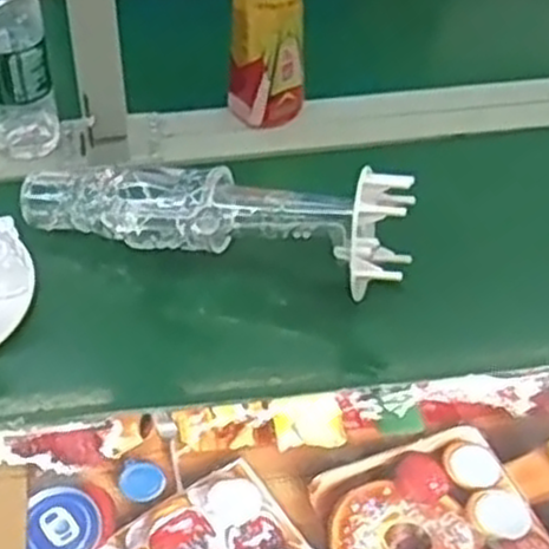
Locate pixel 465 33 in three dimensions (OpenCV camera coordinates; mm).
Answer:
(349, -443, 1718)

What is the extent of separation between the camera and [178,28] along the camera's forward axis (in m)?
1.156

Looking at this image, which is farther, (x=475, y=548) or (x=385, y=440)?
(x=385, y=440)

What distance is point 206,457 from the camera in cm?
62.9

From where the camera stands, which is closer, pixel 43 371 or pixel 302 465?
pixel 302 465

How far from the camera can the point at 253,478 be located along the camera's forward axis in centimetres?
61.9

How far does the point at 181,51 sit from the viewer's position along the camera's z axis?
1168 millimetres

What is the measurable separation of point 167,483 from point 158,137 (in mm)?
405

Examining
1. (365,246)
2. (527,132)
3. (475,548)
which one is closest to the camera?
(475,548)

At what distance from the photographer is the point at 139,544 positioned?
1.884 ft

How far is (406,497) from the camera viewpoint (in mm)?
616

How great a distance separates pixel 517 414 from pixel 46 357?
37.8 cm

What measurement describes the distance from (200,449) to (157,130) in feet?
1.290

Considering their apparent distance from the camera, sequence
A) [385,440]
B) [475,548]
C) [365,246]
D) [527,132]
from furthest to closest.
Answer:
[527,132], [365,246], [385,440], [475,548]

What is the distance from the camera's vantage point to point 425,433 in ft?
2.159

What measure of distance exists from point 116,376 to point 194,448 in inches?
7.11

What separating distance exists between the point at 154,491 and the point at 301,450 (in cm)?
10.7

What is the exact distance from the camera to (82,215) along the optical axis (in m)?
0.773

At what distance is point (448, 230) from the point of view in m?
1.071

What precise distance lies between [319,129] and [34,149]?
28.9 centimetres

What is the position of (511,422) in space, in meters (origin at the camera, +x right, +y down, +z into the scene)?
(0.172, 0.108, 0.685)

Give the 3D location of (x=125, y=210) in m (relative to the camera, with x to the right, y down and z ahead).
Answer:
(-0.119, -0.051, 0.721)
